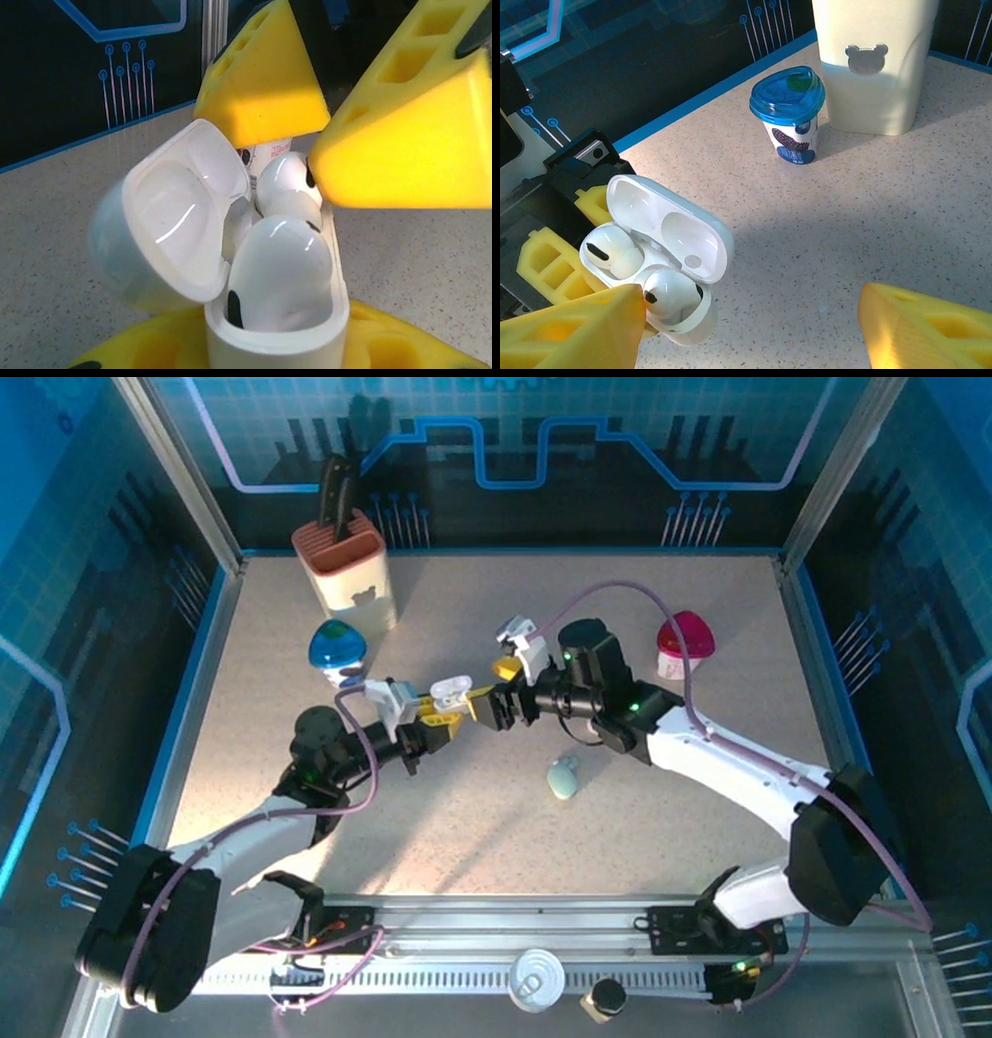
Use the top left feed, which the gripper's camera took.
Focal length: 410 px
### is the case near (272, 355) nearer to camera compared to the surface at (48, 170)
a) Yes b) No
a)

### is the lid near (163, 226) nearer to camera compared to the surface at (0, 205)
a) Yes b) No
a)

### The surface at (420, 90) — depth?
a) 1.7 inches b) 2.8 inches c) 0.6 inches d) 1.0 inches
b)

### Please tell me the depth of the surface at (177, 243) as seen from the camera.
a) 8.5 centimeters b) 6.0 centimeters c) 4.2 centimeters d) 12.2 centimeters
b)

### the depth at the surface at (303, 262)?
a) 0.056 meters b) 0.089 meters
a)

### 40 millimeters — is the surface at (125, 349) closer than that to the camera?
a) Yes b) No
b)

